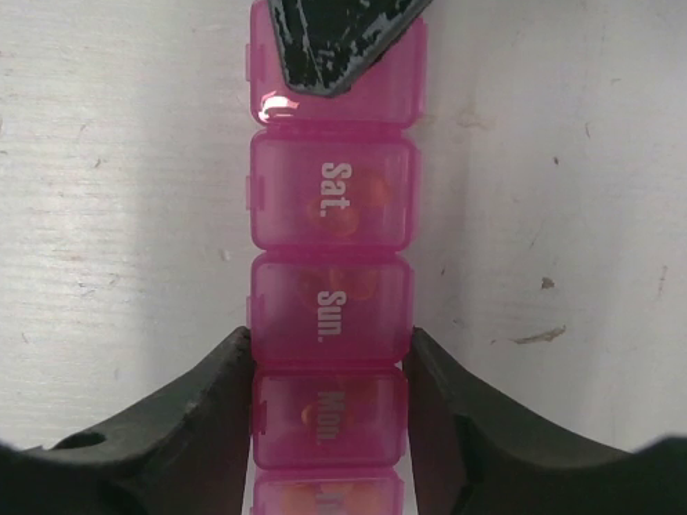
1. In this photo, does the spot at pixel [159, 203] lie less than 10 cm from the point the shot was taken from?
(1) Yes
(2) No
2
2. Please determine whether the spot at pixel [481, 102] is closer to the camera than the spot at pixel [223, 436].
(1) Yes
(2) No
2
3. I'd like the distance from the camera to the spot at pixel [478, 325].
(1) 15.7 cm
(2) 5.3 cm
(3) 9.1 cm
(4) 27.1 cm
1
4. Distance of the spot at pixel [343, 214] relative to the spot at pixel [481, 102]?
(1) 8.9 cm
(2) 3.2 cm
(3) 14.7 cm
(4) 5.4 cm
4
